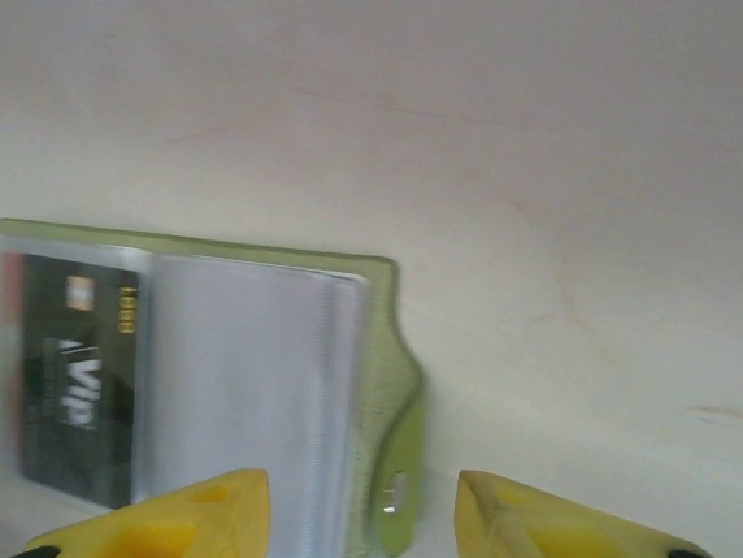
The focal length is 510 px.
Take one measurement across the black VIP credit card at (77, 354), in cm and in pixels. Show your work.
Physical size ≈ 9.0 cm
Endpoints: (71, 493), (82, 263)
Size in the image = √((82 - 71)² + (493 - 263)²) = 230 px
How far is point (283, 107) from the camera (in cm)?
15.0
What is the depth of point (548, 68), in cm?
12.1
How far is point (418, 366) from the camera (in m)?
0.142
